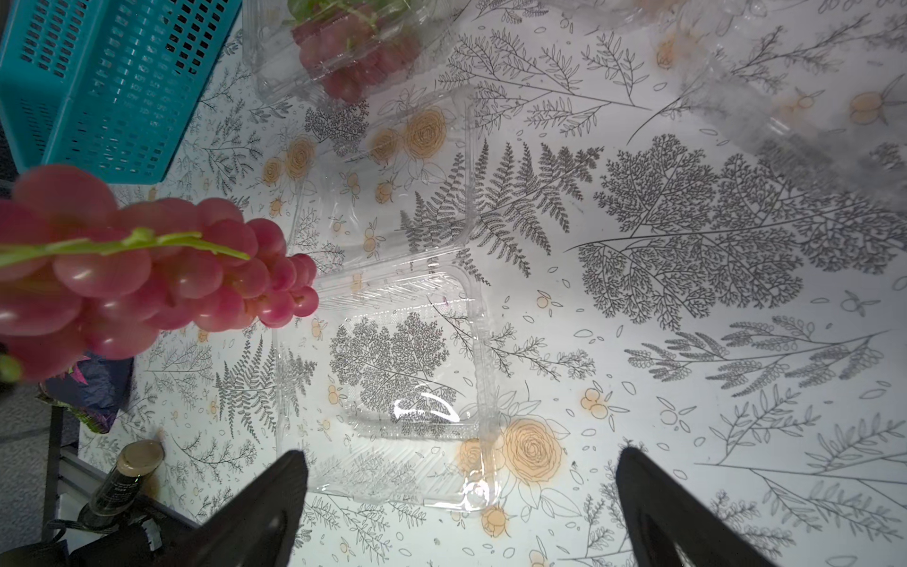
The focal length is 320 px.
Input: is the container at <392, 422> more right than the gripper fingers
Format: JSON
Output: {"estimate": false}
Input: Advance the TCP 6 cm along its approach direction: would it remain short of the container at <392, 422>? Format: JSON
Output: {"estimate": true}
